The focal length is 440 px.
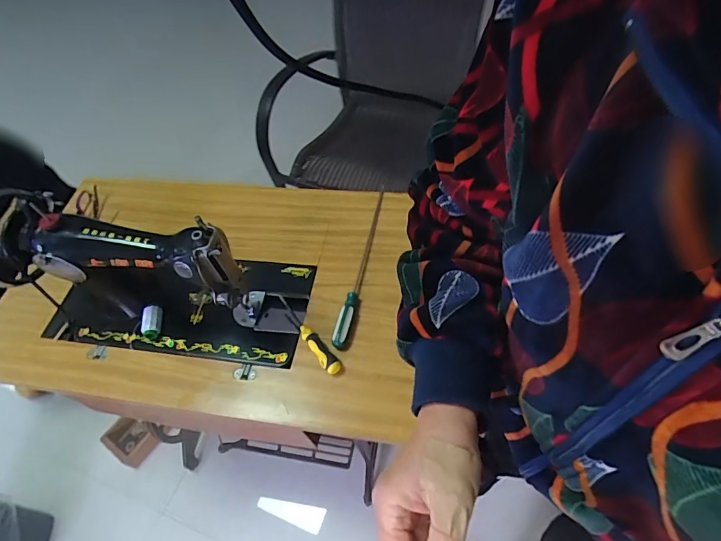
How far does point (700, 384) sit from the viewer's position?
18.8cm

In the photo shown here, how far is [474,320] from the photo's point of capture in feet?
1.107

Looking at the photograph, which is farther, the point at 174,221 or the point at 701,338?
the point at 174,221

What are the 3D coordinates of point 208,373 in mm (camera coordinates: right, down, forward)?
(-222, 149, 635)

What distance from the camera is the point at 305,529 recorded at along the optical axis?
1.151 meters

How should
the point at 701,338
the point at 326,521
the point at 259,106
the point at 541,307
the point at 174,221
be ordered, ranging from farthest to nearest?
the point at 259,106
the point at 326,521
the point at 174,221
the point at 541,307
the point at 701,338

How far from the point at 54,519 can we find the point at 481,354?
1.447 metres

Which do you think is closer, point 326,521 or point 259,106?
point 326,521

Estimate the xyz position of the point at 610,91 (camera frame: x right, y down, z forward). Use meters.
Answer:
(0.112, -0.080, 0.195)

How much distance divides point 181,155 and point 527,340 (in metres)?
1.373

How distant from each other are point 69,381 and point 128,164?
3.566 feet

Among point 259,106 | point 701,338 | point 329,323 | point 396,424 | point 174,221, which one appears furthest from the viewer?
point 259,106

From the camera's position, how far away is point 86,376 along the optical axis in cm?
65.7

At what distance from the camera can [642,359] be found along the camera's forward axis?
211 millimetres

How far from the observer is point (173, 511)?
1.214 metres

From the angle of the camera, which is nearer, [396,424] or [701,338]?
[701,338]

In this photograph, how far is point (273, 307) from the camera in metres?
0.706

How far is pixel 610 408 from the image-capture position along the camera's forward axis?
9.60 inches

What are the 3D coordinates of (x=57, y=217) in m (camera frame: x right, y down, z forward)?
(-0.399, -0.070, 0.574)

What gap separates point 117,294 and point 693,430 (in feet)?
2.402

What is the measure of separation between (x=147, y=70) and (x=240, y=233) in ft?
1.835

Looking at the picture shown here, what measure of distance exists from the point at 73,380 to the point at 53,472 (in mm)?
896

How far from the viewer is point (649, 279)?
19.5 cm
